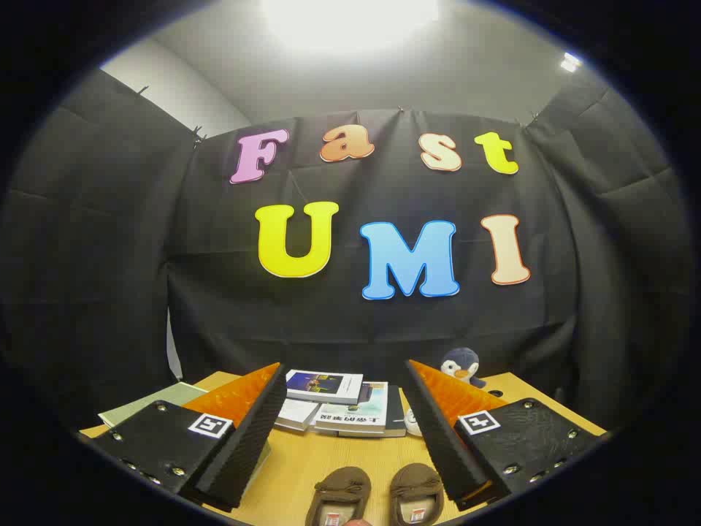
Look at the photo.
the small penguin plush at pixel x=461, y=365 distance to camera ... 45.7 centimetres
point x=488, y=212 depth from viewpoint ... 72.1 centimetres
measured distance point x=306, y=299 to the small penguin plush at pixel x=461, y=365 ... 51.9 centimetres
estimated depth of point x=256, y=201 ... 78.3 centimetres
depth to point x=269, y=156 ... 79.6 centimetres
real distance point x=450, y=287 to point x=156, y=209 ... 112.9 centimetres
